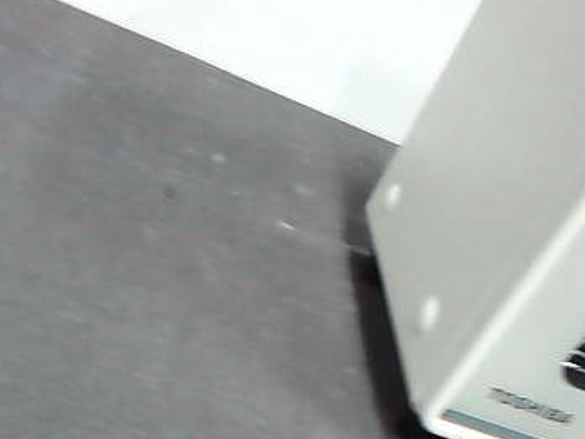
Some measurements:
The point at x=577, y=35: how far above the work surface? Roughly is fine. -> 0.18m
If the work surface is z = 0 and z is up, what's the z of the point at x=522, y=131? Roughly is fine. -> 0.14m
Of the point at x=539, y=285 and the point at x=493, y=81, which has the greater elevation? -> the point at x=493, y=81
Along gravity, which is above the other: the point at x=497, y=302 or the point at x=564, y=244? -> the point at x=564, y=244
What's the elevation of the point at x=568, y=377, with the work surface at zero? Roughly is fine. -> 0.07m
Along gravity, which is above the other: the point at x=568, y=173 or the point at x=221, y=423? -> the point at x=568, y=173
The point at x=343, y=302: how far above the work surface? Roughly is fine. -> 0.00m
